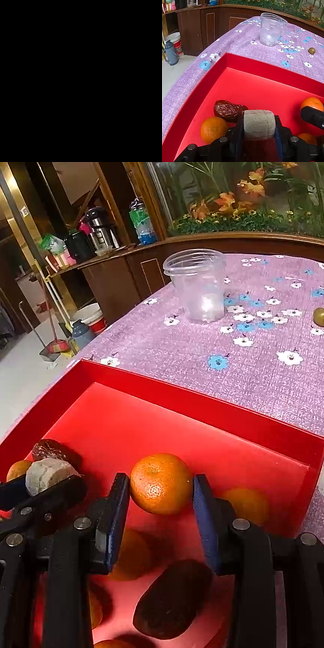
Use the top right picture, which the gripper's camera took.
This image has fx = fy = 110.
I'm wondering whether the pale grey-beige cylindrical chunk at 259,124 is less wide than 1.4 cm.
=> no
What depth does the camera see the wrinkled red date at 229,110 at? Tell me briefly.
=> 12.1 cm or so.
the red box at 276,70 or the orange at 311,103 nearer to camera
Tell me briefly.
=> The orange.
